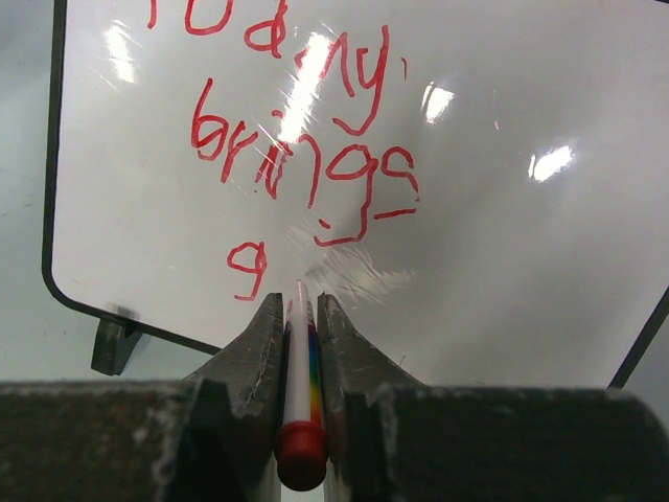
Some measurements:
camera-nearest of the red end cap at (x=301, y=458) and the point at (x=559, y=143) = The red end cap at (x=301, y=458)
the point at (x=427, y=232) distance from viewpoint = 20.6 cm
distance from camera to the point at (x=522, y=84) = 18.4 cm
